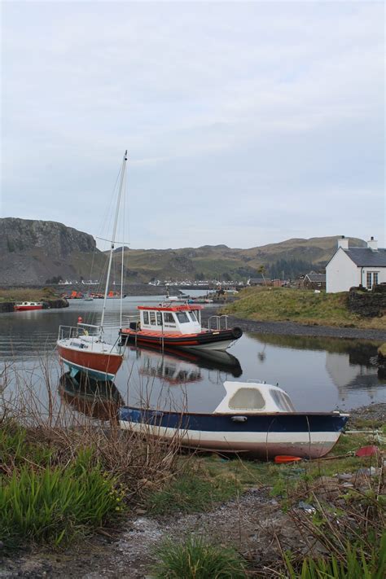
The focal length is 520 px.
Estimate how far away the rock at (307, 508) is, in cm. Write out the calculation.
Opposite edges: (298, 504), (316, 512)
Actual size ≈ 21.5 cm
Apparent size = √((316 - 298)² + (512 - 504)²) = 20 px
Depth = focal length × actual size / apparent size = 520 × 21.5 / 20 = 559.0 cm
